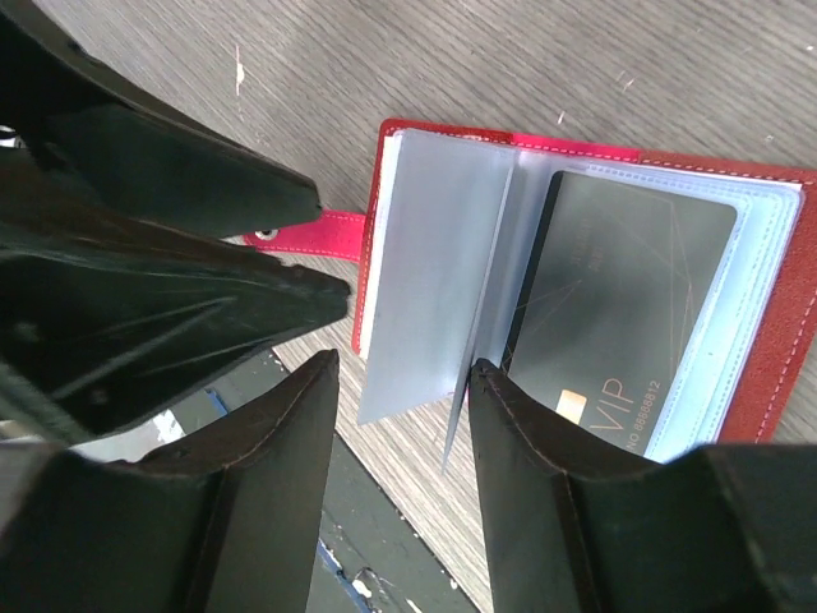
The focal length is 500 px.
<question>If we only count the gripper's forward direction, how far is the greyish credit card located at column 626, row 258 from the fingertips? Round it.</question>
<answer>The greyish credit card located at column 626, row 258 is 3 cm ahead.</answer>
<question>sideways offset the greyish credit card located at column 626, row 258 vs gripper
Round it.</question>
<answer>7 cm to the right or so.</answer>
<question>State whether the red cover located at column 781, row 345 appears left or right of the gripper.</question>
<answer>I'd say right.</answer>
